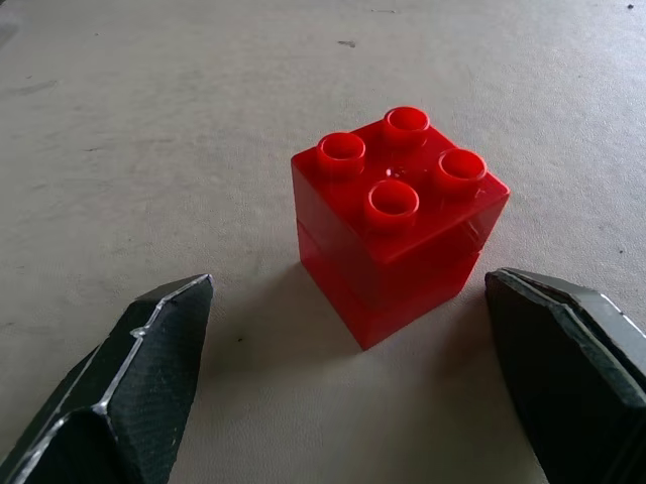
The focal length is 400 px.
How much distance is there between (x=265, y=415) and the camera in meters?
0.086

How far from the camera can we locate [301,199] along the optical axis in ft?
0.289

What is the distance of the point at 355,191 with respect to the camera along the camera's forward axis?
0.078 m

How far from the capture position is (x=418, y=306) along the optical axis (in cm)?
9.0

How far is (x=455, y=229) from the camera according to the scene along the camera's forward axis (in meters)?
0.077

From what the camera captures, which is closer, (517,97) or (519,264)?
(519,264)

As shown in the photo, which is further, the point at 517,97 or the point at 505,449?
the point at 517,97

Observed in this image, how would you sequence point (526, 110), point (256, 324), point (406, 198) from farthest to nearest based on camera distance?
point (526, 110) → point (256, 324) → point (406, 198)

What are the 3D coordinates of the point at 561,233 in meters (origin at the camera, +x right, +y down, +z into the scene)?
(0.069, -0.003, 0.111)

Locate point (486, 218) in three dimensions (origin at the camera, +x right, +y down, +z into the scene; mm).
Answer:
(35, -5, 82)

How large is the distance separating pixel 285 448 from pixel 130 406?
0.113 ft

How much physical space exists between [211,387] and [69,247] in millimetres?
64

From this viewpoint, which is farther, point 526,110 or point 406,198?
point 526,110

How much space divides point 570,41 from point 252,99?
0.450ft

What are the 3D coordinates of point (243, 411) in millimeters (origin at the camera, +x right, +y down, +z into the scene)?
(-16, 37, 86)

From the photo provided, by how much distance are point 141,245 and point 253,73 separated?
0.091m

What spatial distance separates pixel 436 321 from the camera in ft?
0.323

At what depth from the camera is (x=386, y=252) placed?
0.072 meters

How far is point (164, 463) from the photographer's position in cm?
6.9

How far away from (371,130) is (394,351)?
5.1 cm

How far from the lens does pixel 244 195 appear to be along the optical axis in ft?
0.415

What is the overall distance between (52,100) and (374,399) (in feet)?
0.559

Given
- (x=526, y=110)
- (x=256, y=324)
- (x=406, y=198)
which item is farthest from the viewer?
(x=526, y=110)
